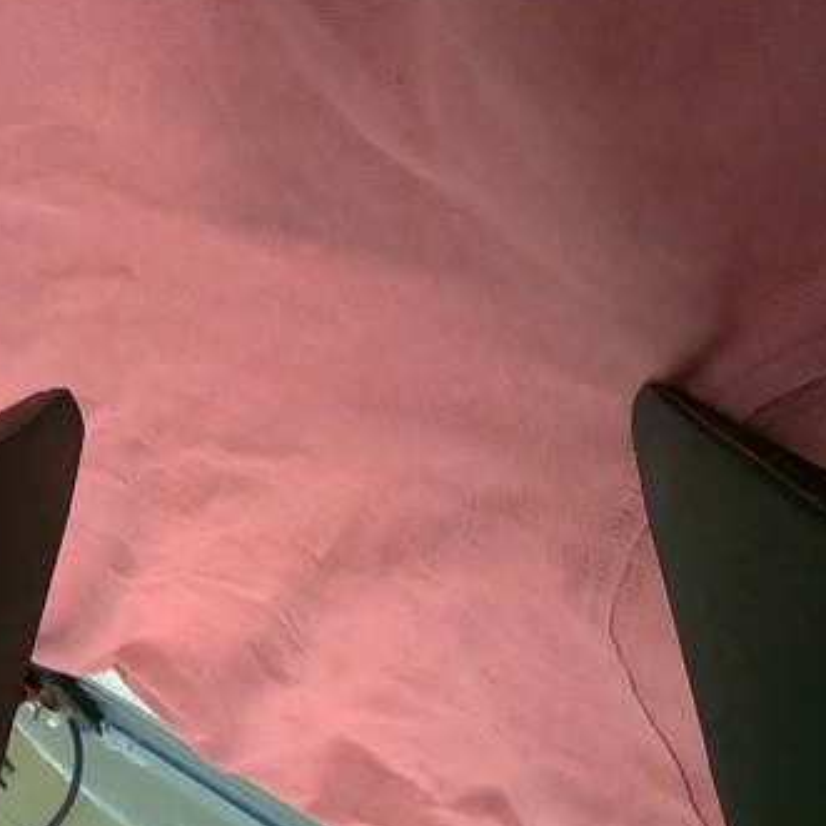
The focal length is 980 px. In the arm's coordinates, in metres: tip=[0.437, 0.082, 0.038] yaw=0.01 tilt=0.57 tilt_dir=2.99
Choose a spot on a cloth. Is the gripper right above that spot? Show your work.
Cloth: at (350, 83)
Going straight down, the gripper lands at: (435, 308)
Offset right in the image ≈ -0.018 m
Offset up in the image ≈ 0.037 m
Image right, in the arm's axes = (cos(yaw), sin(yaw)) = (cos(0.01), sin(0.01)) = (1.000, 0.010)
Image up, in the arm's axes = (-sin(yaw), cos(yaw)) = (-0.010, 1.000)
Move = offset right × image right + offset up × image up = -0.018 × (1.000, 0.010) + 0.037 × (-0.010, 1.000) = (-0.018, 0.037) m
New position = tip + move = (0.437, 0.082) + (-0.018, 0.037) = (0.419, 0.119) m
Distance to move = √((-0.018)² + 0.037²) = 0.041 m
Lined up (within 0.02 m)? 0.041 ≥ 0.02, so no
